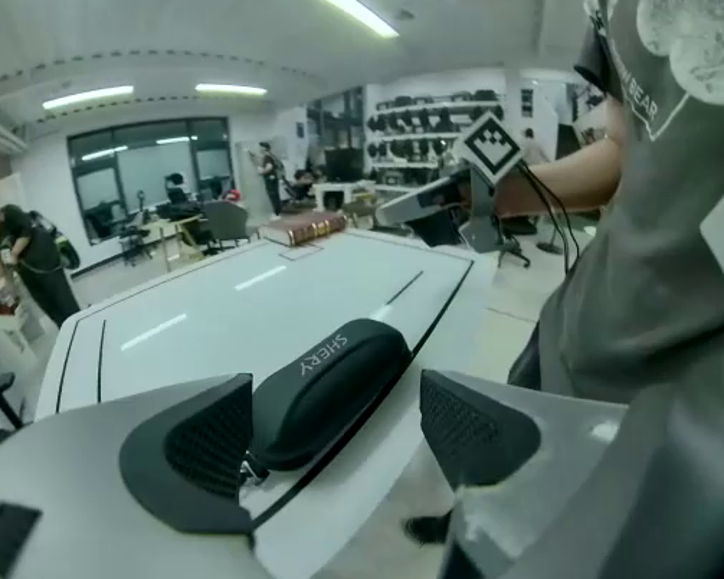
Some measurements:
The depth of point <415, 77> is 254.5 centimeters.
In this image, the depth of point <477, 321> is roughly 28.8 centimeters.
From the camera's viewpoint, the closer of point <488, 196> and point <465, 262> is point <488, 196>.
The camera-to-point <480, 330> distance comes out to 27.4 centimeters.
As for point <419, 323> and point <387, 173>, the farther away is point <387, 173>.
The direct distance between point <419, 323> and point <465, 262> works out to 23.2 centimeters.
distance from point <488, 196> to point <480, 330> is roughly 16.8 centimeters
